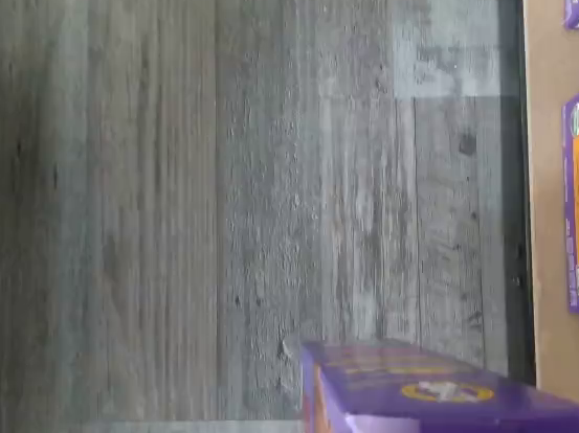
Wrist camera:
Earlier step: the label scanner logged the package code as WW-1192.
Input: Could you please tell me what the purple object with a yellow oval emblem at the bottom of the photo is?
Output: A purple box
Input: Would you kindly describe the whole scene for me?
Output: The view is mostly of grey wood-look planks with a weathered grain. A purple box with a yellow oval emblem sits at the lower right. Along the right edge there is a dark strip beside a tan surface, with parts of other purple items on it.
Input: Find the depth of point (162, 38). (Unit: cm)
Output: 50.9 cm
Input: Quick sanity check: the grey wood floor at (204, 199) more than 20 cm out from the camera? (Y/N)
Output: Y
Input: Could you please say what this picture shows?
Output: It shows a purple box with a yellow oval emblem in front of a grey wood-look floor, with a tan surface along the right edge.
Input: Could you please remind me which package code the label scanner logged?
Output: WW-1192
